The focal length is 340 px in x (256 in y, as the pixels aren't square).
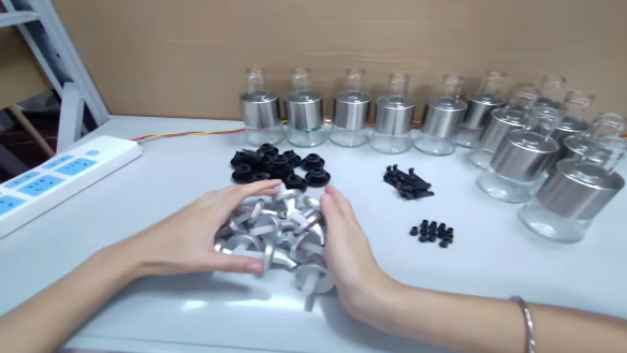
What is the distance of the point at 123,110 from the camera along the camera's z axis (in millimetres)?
590

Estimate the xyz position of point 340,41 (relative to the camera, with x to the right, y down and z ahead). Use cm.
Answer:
(3.6, -24.0, 41.8)

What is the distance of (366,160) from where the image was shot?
0.476 meters

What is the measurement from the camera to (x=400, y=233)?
376 millimetres

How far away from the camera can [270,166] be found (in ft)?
1.452

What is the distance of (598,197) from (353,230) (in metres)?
0.237

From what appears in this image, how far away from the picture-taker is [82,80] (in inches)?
20.80

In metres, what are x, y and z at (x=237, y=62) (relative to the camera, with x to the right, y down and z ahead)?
(-0.109, -0.213, 0.455)

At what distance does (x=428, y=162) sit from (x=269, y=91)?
0.262 m

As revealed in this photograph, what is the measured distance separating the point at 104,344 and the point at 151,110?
413 mm

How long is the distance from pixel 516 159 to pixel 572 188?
0.069 metres

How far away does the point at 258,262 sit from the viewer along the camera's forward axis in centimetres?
31.7

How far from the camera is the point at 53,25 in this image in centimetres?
44.5

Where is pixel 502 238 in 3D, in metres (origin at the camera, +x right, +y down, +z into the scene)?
(0.197, 0.082, 0.370)

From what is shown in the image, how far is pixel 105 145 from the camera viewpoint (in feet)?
1.598

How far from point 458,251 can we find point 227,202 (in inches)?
9.25

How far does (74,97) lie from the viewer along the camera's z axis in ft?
1.777

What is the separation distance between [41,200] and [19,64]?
0.276m
